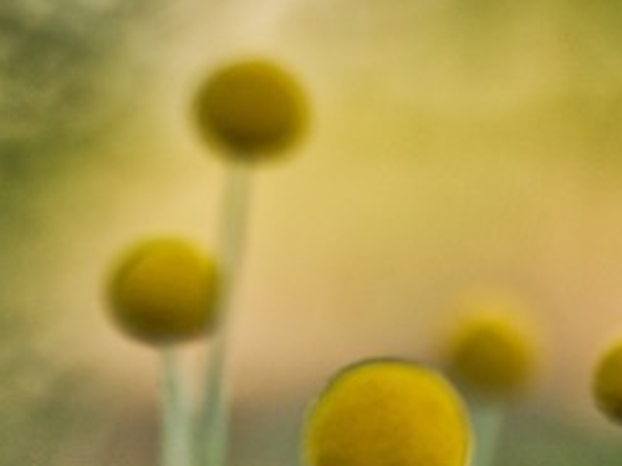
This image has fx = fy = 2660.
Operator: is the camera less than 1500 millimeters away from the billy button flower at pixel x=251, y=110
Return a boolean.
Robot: True
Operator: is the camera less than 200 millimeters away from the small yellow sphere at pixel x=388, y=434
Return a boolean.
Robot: False
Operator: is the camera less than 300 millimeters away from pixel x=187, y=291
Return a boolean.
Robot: False
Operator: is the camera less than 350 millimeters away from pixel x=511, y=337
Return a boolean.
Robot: False
